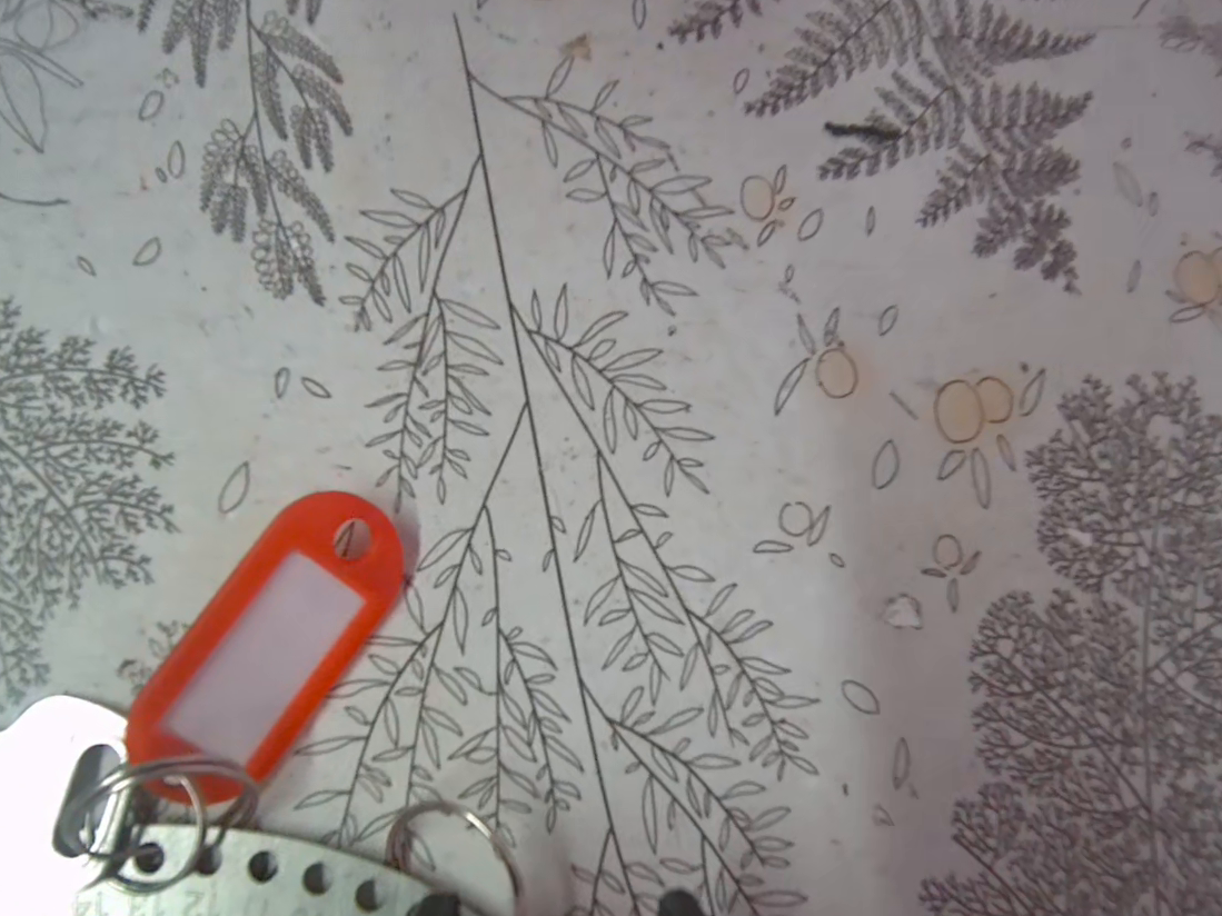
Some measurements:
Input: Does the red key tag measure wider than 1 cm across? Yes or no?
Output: Yes.
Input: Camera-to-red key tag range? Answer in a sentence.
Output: The estimated depth of the red key tag from the camera is 11 cm.
